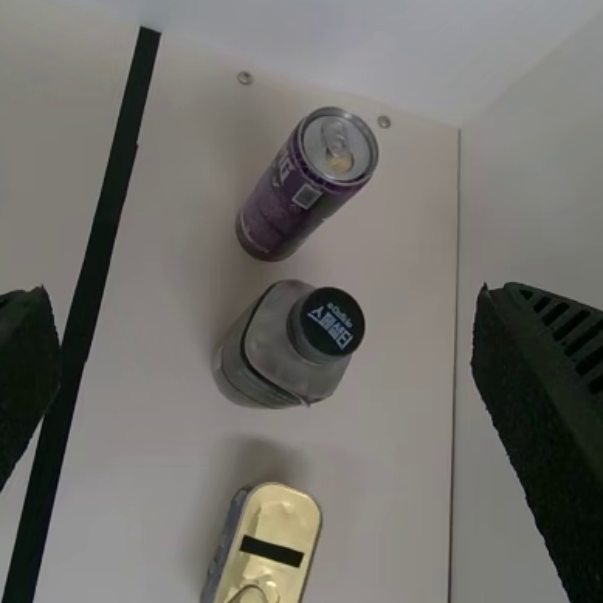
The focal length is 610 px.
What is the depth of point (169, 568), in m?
0.408
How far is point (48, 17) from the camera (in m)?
0.498
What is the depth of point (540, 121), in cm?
49.8
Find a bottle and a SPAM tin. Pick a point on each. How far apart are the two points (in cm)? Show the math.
Bottle: pixel (270, 349), depth ≈ 34.4 cm
SPAM tin: pixel (261, 563), depth ≈ 38.8 cm
Difference in the image plane ≈ 14.4 cm
Depth difference = 38.8 - 34.4 = 4.4 cm
Straight-line distance = √(difference in the image plane² + depth difference²) = √(14.4² + 4.4²) = 15.1 cm
